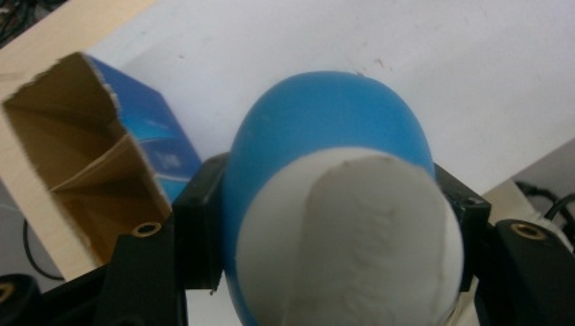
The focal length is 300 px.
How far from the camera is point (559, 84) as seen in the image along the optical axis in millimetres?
412

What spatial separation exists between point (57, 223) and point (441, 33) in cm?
65.8

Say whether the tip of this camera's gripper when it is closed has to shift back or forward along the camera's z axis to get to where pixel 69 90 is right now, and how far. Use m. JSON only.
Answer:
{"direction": "forward", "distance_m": 0.211}

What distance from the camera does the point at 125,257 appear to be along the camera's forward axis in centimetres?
6.4

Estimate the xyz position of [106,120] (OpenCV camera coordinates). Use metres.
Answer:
(-0.264, -0.063, 0.426)

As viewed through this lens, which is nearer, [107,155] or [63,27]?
[107,155]

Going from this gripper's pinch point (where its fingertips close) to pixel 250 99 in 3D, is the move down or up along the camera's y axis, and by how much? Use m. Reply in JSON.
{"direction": "up", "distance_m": 0.101}

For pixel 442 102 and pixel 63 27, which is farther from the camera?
pixel 63 27

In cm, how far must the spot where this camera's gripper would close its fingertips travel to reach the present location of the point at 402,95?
36.1

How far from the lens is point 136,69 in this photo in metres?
0.443

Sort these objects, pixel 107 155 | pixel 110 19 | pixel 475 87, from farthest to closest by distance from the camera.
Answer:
1. pixel 110 19
2. pixel 475 87
3. pixel 107 155

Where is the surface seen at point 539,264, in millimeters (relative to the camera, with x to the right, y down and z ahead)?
(53, 21, 61)

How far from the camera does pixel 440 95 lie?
0.420 meters

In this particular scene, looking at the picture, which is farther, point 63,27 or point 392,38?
point 63,27

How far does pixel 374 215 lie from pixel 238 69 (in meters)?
0.414

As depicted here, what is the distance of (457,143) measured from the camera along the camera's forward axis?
0.420 metres

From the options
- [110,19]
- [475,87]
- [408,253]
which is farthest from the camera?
[110,19]

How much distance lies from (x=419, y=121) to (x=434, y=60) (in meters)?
0.090

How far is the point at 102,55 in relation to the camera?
0.447 meters

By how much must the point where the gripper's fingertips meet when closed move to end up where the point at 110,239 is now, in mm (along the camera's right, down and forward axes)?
(-203, 76, 205)

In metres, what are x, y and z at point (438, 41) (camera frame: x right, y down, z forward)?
(0.216, -0.175, 0.419)

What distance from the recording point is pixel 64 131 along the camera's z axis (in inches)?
13.66

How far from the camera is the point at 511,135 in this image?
0.416 m

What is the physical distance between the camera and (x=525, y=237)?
6.9cm

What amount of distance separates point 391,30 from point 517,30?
176mm

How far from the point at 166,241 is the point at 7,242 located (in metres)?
1.579

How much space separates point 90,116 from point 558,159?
1.279 metres
